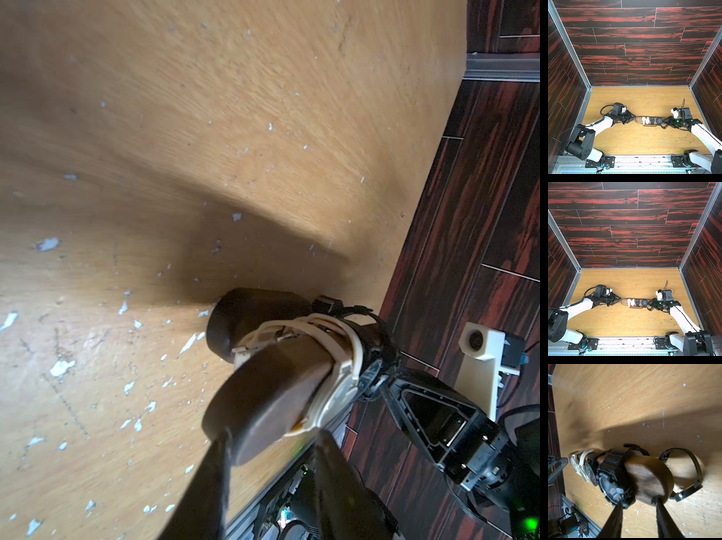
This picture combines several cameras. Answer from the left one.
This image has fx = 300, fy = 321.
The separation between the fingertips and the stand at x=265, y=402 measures 2.5 centimetres.
